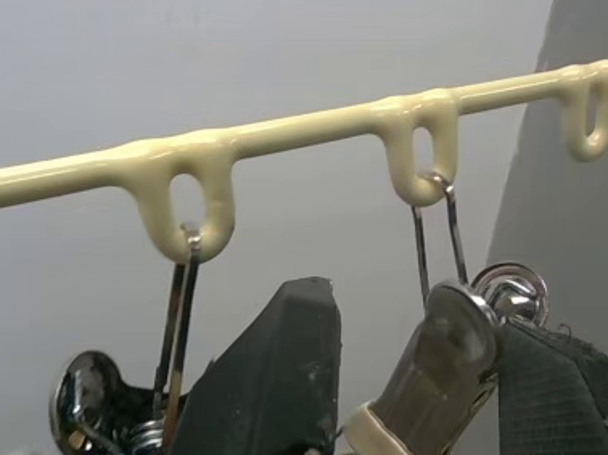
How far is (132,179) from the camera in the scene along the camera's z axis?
0.110 metres

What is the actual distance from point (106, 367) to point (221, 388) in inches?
5.20

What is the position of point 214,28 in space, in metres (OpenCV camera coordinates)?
(-0.101, -0.227, 0.765)

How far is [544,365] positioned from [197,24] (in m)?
0.736

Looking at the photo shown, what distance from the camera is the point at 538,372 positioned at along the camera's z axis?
0.083m

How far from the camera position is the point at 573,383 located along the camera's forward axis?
0.074 m

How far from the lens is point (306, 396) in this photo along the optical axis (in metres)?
0.070

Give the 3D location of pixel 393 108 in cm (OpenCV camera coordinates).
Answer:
(1.8, -2.4, 13.0)

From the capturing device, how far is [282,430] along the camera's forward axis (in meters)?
0.064

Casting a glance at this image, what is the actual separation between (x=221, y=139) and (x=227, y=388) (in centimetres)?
5.9

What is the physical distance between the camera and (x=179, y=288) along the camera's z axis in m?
0.144

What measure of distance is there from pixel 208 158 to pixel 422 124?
1.92 inches

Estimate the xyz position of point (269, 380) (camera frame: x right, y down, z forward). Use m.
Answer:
(-0.004, 0.017, 0.070)

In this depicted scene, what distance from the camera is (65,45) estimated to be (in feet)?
2.359

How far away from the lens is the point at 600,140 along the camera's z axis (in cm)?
15.1

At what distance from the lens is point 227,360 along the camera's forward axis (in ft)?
0.251
